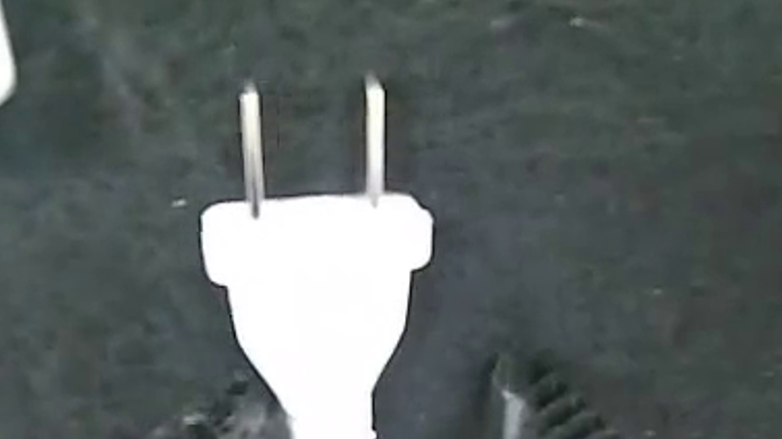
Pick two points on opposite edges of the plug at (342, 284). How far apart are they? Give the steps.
Real span ≈ 2.3 cm
Opposite edges: (235, 326), (430, 250)
Apparent span = √((430 − 235)² + (326 − 250)²) = 209 px
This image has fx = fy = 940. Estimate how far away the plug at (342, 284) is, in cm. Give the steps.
Distance from the camera = focal length × real span ÷ apparent span = 940 × 2.3 ÷ 209 = 10.3 cm
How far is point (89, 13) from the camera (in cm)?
9.6
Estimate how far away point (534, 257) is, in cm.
11.1
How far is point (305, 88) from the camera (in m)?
0.101
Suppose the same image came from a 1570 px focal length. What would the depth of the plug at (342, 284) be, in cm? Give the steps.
Distance from the camera = focal length × real span ÷ apparent span = 1570 × 2.3 ÷ 209 = 17.3 cm
